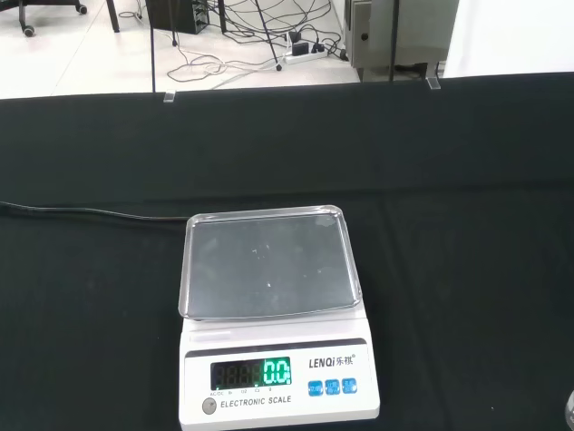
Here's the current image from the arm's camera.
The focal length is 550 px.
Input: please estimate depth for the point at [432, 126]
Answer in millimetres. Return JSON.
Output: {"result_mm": 940}
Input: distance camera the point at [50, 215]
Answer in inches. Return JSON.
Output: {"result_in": 30.7}
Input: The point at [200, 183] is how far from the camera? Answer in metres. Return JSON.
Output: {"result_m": 0.830}
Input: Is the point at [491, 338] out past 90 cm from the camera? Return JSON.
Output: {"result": false}
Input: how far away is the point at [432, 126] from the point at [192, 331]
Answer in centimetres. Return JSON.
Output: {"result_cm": 58.0}
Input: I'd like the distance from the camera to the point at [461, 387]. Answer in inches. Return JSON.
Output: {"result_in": 21.9}
